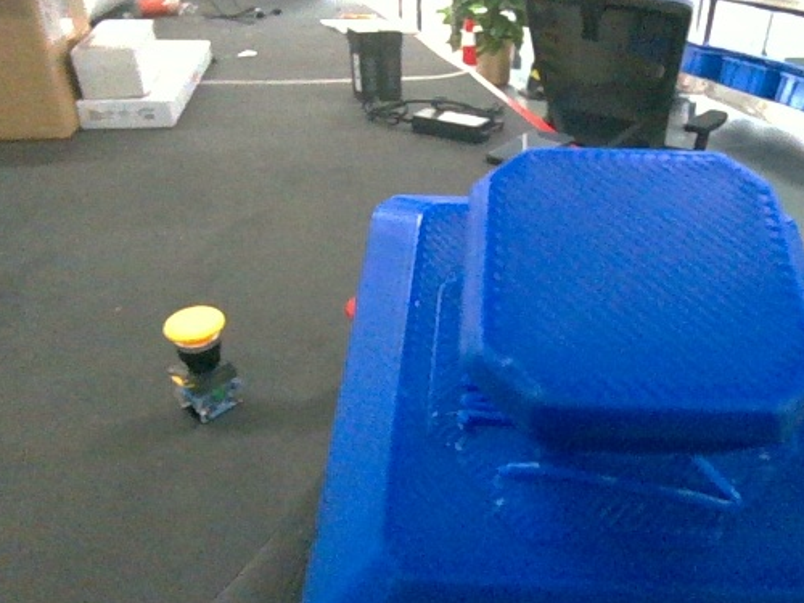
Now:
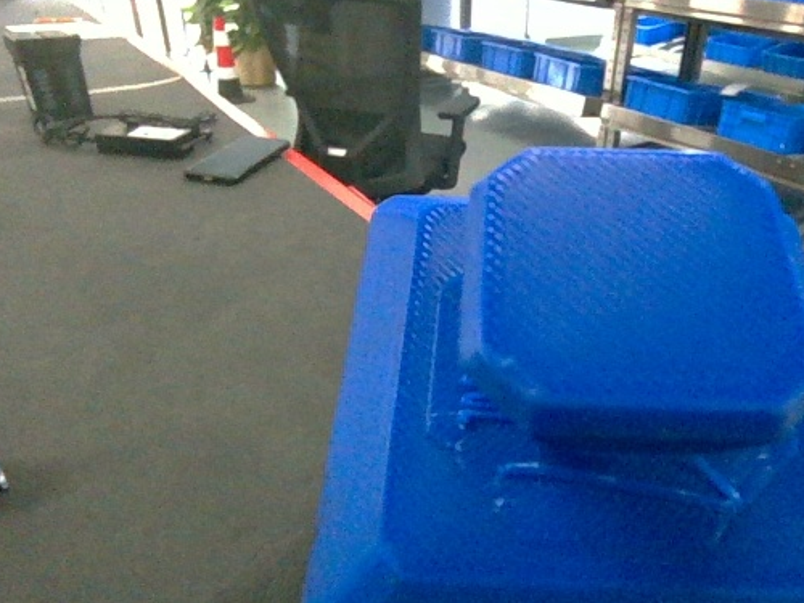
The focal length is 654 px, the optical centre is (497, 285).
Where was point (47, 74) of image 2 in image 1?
[374, 62]
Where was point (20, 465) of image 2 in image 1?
hidden
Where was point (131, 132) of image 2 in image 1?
[440, 116]
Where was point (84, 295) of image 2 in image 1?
hidden
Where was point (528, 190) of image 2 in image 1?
moved
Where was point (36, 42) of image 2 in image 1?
[372, 35]
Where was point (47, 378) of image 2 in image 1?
hidden
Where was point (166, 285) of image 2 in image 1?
hidden
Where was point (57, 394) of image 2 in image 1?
hidden
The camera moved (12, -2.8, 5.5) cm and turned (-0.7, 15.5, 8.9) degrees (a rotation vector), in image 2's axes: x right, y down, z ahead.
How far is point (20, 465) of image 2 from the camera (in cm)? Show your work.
In image 1: hidden, so can't triangulate
Estimated depth: about 43.5 cm
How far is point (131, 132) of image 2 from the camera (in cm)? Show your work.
In image 1: (440, 116)
Lens distortion: small
Corrected for the turn = (440, 116) rotated by (0.7, -15.5, -8.9) degrees = (224, 121)
Parallax in x = 224 - 131 = 93 px
Pixels from centre = 224 - 497 = -273 px
Depth = (focal length * move right - pixels from centre * move ahead) / parallax = (654 * 12 - (-273) * 5.5) / 93 = (7848 - (-1501.5)) / 93 = 9349.5 / 93 = 100.5 cm
